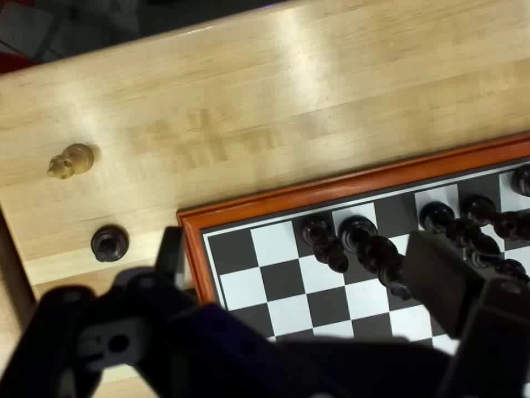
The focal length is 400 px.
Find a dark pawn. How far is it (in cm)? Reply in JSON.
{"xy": [110, 244], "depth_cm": 40.2}
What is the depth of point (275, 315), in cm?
41.6
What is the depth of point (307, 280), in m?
0.41
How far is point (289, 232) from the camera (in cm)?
39.6
